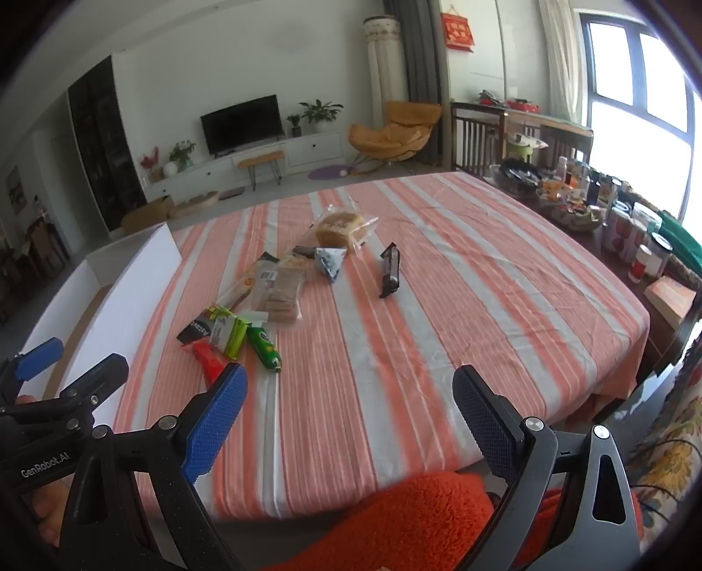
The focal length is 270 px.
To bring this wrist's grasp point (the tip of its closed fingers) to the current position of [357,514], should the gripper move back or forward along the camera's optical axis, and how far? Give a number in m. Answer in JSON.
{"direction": "forward", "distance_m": 0.036}

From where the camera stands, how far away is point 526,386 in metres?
0.236

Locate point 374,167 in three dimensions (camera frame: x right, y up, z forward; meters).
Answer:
(0.269, 1.190, 2.420)

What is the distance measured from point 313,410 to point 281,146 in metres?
2.847

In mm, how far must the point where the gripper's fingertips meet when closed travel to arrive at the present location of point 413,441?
149

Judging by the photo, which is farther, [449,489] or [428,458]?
[428,458]

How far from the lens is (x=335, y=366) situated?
0.297 metres

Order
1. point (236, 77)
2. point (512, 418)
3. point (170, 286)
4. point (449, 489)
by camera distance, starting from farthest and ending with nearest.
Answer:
point (236, 77)
point (170, 286)
point (449, 489)
point (512, 418)

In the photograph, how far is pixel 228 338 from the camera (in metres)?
0.314

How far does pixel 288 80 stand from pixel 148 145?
1.748 m

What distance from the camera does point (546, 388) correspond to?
0.227m

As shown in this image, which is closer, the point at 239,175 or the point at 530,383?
the point at 530,383

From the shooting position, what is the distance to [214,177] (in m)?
2.505

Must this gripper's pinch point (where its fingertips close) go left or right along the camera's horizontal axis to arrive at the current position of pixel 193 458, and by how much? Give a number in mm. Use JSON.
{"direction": "left", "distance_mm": 45}

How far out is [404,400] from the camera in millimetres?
253

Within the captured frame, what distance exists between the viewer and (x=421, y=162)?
2502 millimetres

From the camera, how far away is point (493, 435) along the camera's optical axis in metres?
0.068

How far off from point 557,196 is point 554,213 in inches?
2.29

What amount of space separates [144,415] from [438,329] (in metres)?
0.398

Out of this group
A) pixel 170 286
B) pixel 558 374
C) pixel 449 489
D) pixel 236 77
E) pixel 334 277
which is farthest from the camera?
pixel 236 77

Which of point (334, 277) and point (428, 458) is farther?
point (334, 277)

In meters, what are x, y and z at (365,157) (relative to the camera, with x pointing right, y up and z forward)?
(0.179, 1.269, 2.377)

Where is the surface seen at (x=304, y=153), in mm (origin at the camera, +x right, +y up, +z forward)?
(-450, 1459, 2597)

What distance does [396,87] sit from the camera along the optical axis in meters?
2.166

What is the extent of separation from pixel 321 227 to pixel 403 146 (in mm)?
1719

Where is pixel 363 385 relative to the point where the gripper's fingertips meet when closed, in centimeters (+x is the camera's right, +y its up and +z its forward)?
(1.6, -6.4, 14.3)

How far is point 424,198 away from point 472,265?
0.948ft
